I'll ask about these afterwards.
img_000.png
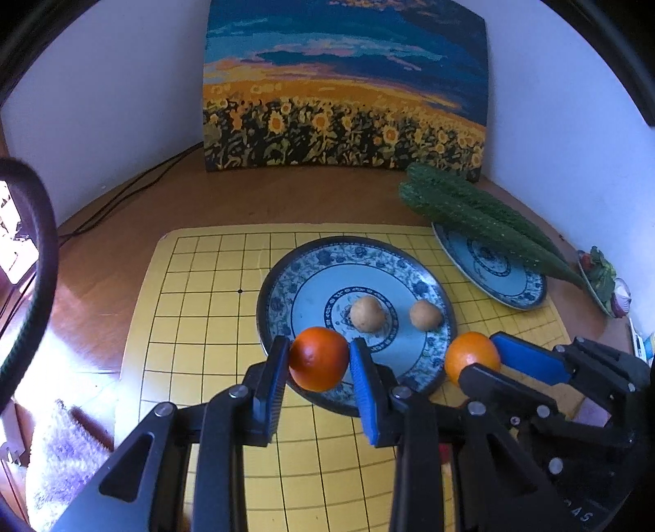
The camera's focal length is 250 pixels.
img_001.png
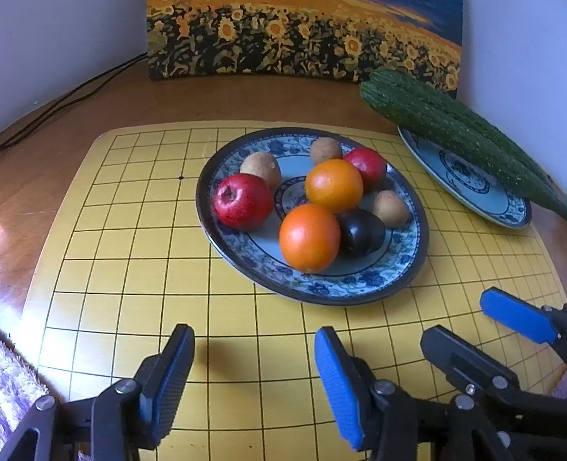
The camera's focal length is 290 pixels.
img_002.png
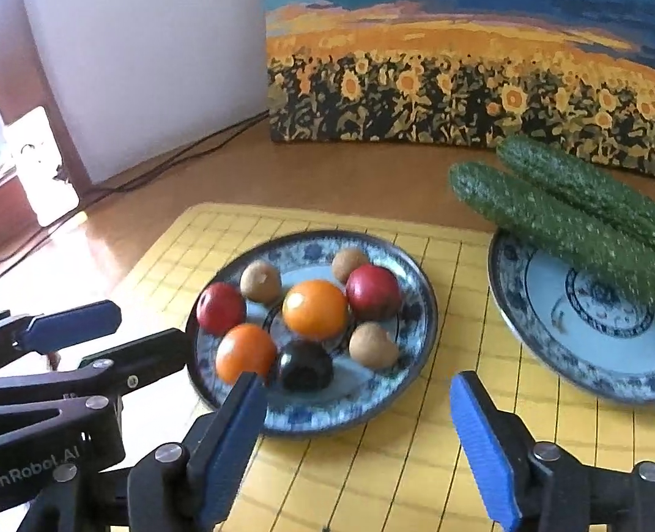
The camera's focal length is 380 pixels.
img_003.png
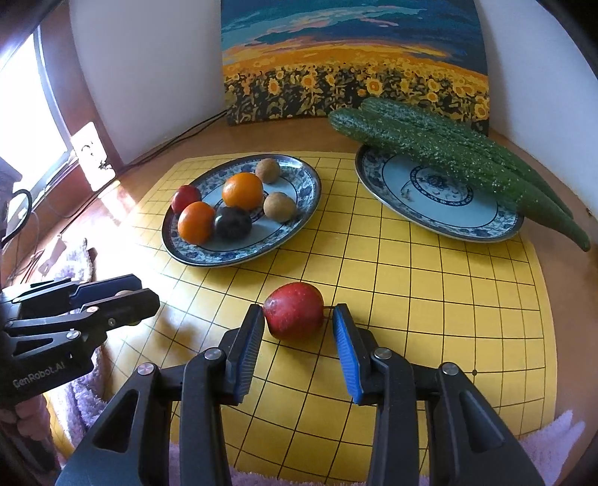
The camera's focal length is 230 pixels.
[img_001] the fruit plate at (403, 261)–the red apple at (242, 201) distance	9.8 centimeters.
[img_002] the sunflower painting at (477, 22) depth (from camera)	29.8 centimeters.
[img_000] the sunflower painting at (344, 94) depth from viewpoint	28.4 centimeters.
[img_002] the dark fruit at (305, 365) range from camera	17.4 centimeters.
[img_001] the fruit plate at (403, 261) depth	15.6 centimeters.
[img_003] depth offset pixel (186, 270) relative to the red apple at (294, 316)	6.3 centimeters.
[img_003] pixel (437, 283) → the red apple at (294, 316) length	9.7 centimeters.
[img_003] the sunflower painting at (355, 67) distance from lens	27.9 centimeters.
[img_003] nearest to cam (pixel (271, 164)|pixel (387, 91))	Pixel (271, 164).
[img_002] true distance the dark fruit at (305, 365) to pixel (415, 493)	7.9 centimeters.
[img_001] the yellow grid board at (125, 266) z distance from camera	13.9 centimeters.
